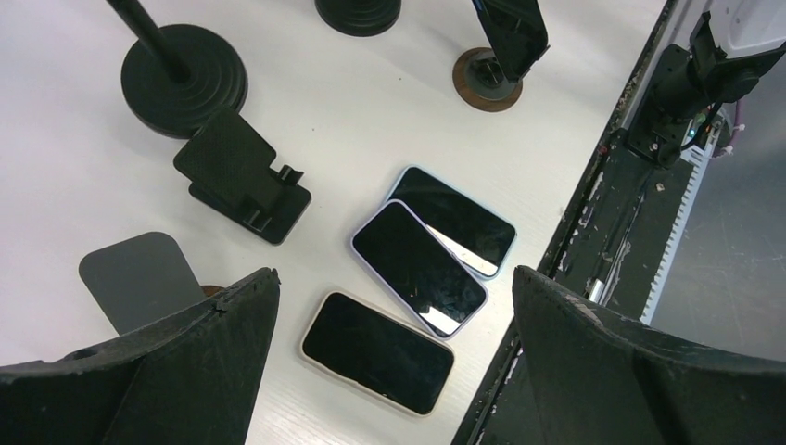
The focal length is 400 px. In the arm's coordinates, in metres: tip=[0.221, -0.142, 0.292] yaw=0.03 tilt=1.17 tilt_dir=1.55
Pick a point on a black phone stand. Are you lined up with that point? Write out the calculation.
Black phone stand: pixel (255, 194)
Going straight down, the gripper lands at: (367, 315)
Offset right in the picture ≈ -0.105 m
Offset up in the picture ≈ 0.105 m
Picture right, in the arm's axes = (cos(yaw), sin(yaw)) = (cos(0.03), sin(0.03)) = (1.000, 0.030)
Picture up, in the arm's axes = (-sin(yaw), cos(yaw)) = (-0.030, 1.000)
Move = offset right × picture right + offset up × picture up = -0.105 × (1.000, 0.030) + 0.105 × (-0.030, 1.000) = (-0.108, 0.102) m
Goal = tip + move = (0.221, -0.142) + (-0.108, 0.102) = (0.113, -0.040) m
Distance to move = √((-0.108)² + 0.102²) = 0.149 m
Lined up (within 0.02 m)? 0.149 ≥ 0.02, so no
